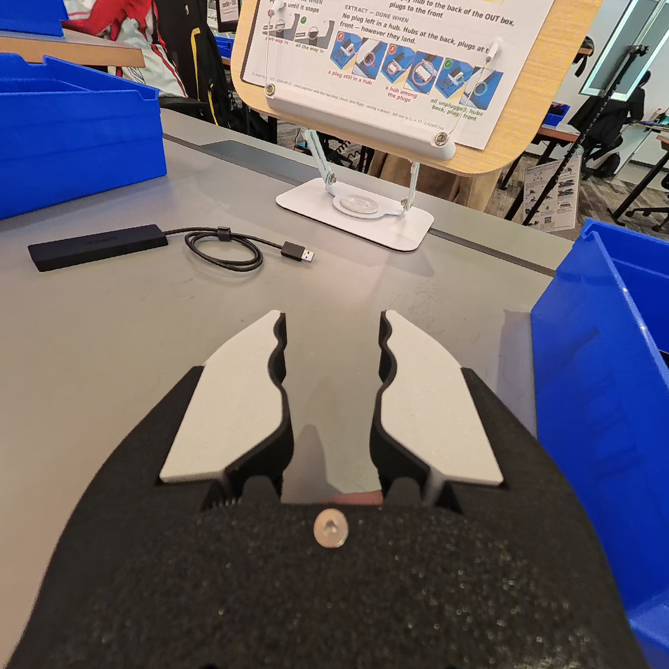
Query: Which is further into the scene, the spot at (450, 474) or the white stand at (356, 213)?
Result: The white stand at (356, 213)
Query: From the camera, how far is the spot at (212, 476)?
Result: 6.1 cm
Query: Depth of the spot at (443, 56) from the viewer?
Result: 26.8 cm
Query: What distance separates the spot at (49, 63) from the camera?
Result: 40.1 cm
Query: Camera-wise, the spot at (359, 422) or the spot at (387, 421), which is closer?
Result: The spot at (387, 421)
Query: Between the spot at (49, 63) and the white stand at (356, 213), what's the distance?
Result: 48.7 cm
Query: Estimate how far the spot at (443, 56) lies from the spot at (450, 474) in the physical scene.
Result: 36.9 cm
